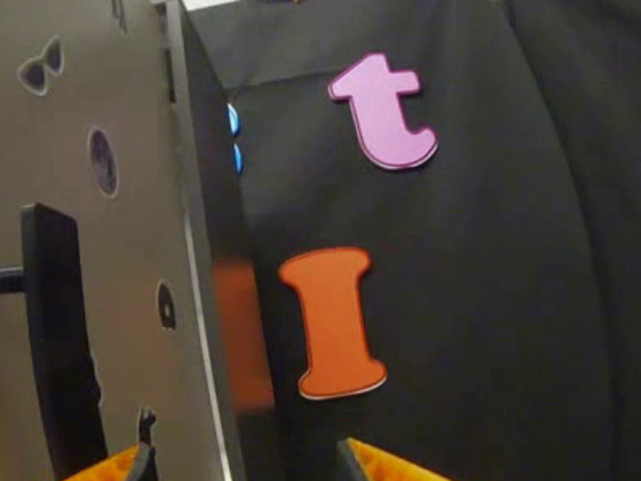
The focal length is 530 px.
1. Who's farther from the camera here, point (175, 105) or point (42, 74)? Use a full sentence.
In terms of distance to the camera, between point (175, 105) and point (42, 74) the larger belongs to point (175, 105).
2. Judge whether point (245, 111) lies more than 56 centimetres away from the camera.
Yep
3. How far into the scene is point (172, 24), counting from the camera? Use a full sentence.
The distance between the lens and point (172, 24) is 57.7 centimetres.
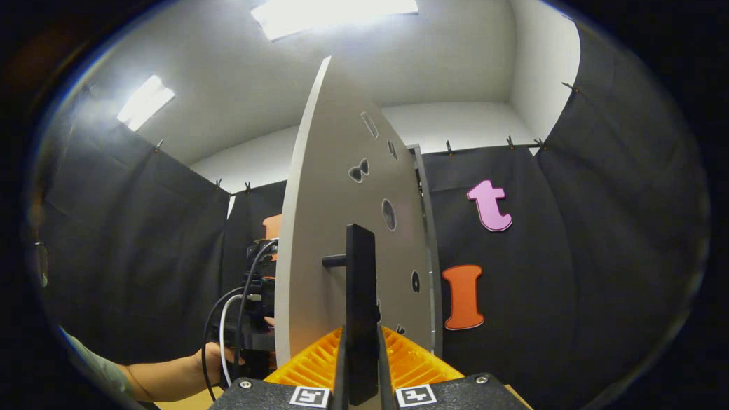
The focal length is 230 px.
4. Who's farther from the camera here, point (209, 214) or point (321, 382)? Use a full sentence.
In terms of distance to the camera, between point (209, 214) and point (321, 382) the larger belongs to point (209, 214).
5. Judge whether point (305, 233) lies more than 7 centimetres away from the camera.
Yep
6. How far into the scene is point (303, 209), counting from the camera? Use a full sentence.
The distance between the lens and point (303, 209) is 15.9 centimetres.
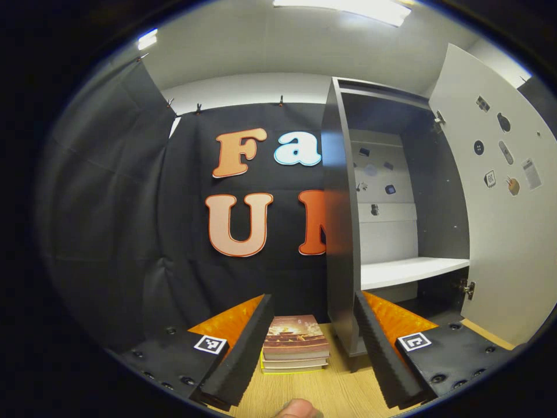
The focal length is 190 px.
7. Who's farther from the camera here, point (284, 272) or point (344, 125)? Use a full sentence.
In terms of distance to the camera, between point (284, 272) and point (344, 125) the larger belongs to point (284, 272).
8. Judge whether point (375, 118) lies more than 90 centimetres away from the camera.
Nope
9. How far into the scene is point (379, 185), counting from the camera? Use a full sentence.
The distance between the lens and point (379, 185) is 62.8 centimetres.
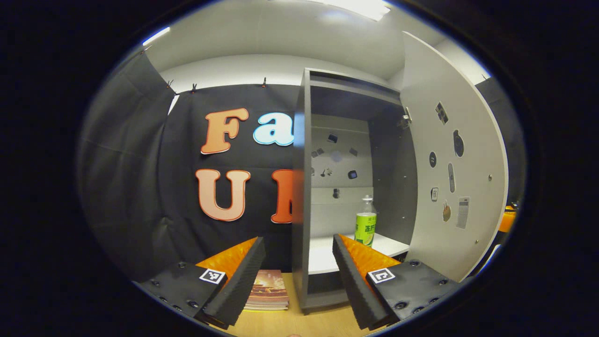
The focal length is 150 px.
10. Who's farther from the camera here, point (271, 69) or point (316, 114)? Use a full sentence.
In terms of distance to the camera, between point (271, 69) and point (316, 114) the larger belongs to point (271, 69).
11. Judge whether point (191, 146) lies more than 100 centimetres away from the camera.
Nope
12. How far into the scene is point (288, 62), counting from the camera? Use a full sentence.
The distance between the lens and point (288, 62) is 131.7 centimetres.
